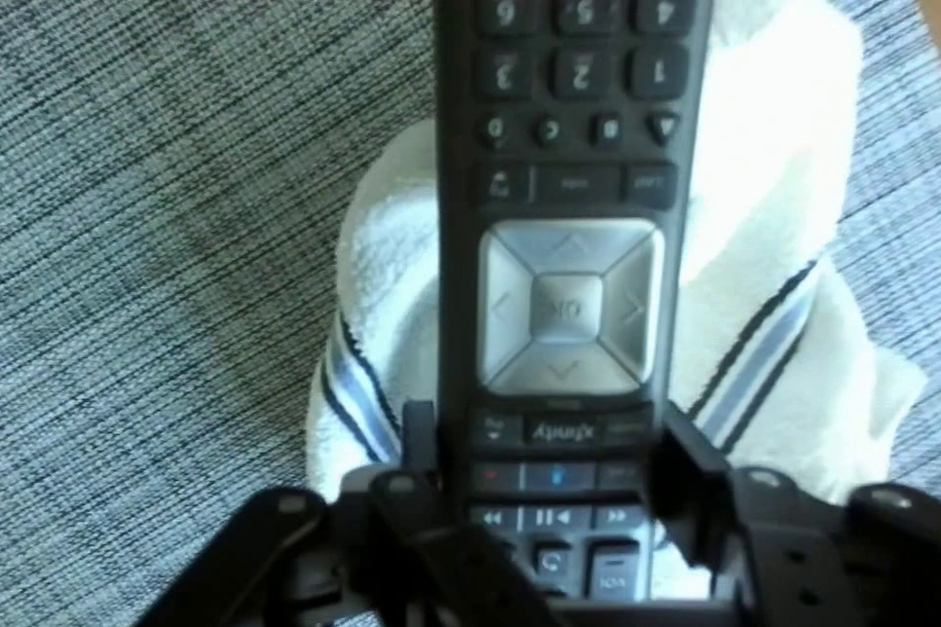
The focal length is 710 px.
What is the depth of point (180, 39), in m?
0.235
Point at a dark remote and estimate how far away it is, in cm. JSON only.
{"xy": [569, 74], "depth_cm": 12.2}
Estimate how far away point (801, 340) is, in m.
0.212
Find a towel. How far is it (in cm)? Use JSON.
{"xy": [799, 395], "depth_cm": 21.3}
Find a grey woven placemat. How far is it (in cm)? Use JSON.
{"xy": [67, 191], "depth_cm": 24.3}
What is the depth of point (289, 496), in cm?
11.8
